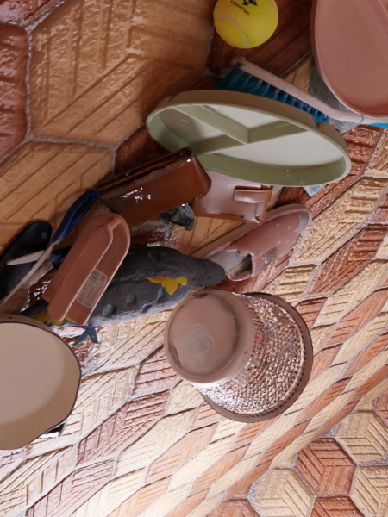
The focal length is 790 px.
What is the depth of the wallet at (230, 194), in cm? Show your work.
Edge pixels: (197, 199), (264, 215)
Actual size across the line of sight ~ 9.0 cm
Apparent size = sqrt((264 - 197)**2 + (215 - 199)**2) = 69 px
Depth = focal length * actual size / apparent size = 790 * 9.0 / 69 = 103.0 cm
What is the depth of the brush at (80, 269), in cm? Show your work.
Edge pixels: (118, 214), (56, 323)
Actual size across the line of sight ~ 14.8 cm
Apparent size = sqrt((118 - 56)**2 + (323 - 214)**2) = 125 px
Depth = focal length * actual size / apparent size = 790 * 14.8 / 125 = 93.5 cm
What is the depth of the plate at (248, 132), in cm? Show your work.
Edge pixels: (149, 114), (350, 164)
Actual size across the line of sight ~ 22.8 cm
Apparent size = sqrt((350 - 149)**2 + (164 - 114)**2) = 207 px
Depth = focal length * actual size / apparent size = 790 * 22.8 / 207 = 87.0 cm
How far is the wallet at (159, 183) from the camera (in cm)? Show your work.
Edge pixels: (108, 209), (203, 168)
Actual size across the line of sight ~ 12.4 cm
Apparent size = sqrt((203 - 108)**2 + (209 - 168)**2) = 103 px
Depth = focal length * actual size / apparent size = 790 * 12.4 / 103 = 95.1 cm
